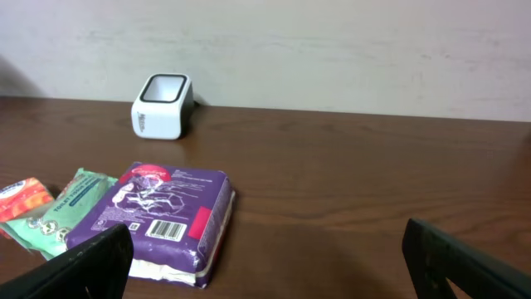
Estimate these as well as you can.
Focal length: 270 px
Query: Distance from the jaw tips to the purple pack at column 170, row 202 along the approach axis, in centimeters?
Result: 14.4 cm along the approach axis.
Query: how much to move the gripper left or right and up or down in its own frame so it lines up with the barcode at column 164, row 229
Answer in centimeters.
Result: It's 8.7 cm left and 9.1 cm down.
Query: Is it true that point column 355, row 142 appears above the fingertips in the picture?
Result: Yep.
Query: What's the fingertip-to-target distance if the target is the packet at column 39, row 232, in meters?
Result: Estimated at 0.268 m.
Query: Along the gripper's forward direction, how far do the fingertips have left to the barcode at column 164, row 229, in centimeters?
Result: Around 11.1 cm forward.
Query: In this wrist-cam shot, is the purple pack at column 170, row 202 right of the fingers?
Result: Nope.
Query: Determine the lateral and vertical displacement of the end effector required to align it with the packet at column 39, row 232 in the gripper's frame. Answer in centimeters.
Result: Go 21.3 cm left and 10.7 cm down.
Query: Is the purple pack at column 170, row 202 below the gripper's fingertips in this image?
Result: Nope.
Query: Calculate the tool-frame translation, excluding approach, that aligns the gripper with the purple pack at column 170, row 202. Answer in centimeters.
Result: You'd move 9.1 cm left and 8.5 cm down.
